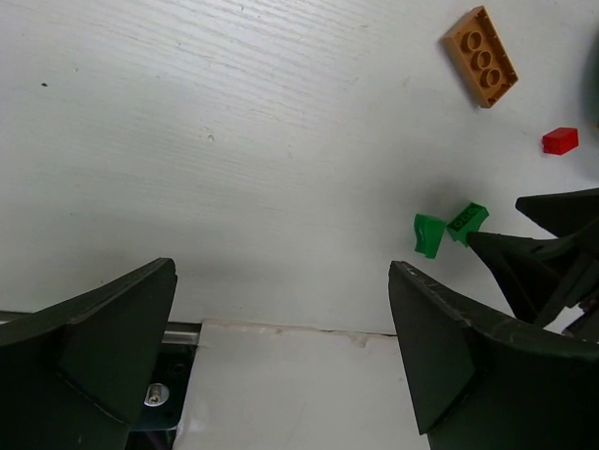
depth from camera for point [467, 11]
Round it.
27 cm, roughly.
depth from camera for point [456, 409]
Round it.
9 cm, roughly.
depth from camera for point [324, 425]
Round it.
35 cm, roughly.
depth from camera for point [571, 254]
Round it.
19 cm, roughly.
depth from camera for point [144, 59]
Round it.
22 cm, roughly.
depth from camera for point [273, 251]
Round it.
28 cm, roughly.
